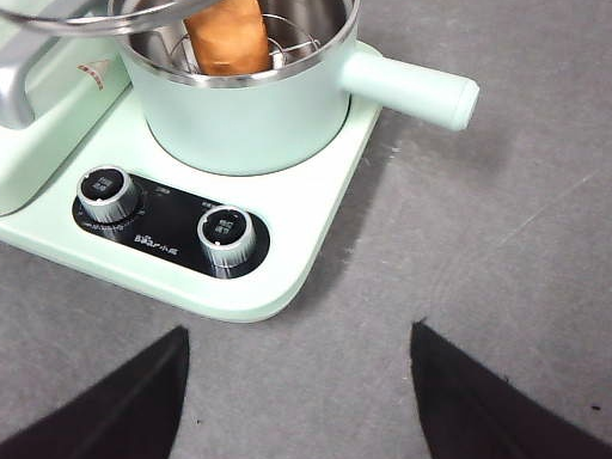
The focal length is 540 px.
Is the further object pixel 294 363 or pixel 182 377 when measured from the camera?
pixel 294 363

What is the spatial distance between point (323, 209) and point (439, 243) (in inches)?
4.01

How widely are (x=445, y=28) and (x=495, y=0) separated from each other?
70 millimetres

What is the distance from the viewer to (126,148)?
37.8 cm

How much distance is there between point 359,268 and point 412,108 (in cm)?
12.2

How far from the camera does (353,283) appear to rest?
0.38m

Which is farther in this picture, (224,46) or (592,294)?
(592,294)

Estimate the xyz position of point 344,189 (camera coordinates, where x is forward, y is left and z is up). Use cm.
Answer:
(37.3, -2.7, 2.8)

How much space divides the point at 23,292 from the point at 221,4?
0.794 ft

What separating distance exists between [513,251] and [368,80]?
0.17m

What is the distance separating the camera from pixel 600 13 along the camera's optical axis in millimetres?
536

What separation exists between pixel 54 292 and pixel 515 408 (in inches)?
14.33

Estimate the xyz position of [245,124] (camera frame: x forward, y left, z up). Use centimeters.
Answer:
(32.2, 3.6, 6.3)

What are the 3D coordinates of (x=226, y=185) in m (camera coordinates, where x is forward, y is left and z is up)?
(0.360, 0.053, 0.029)

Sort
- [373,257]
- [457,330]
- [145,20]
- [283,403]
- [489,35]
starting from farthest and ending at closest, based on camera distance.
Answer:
[489,35] > [373,257] > [457,330] > [283,403] > [145,20]

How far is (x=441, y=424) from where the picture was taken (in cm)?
10.1

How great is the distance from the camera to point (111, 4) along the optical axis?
0.33 meters

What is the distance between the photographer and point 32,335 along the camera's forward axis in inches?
14.33

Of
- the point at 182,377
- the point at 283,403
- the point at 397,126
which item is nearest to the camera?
the point at 182,377

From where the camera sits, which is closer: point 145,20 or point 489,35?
point 145,20

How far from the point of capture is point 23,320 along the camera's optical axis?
1.215ft

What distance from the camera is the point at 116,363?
1.158 ft

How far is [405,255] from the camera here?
0.39 m
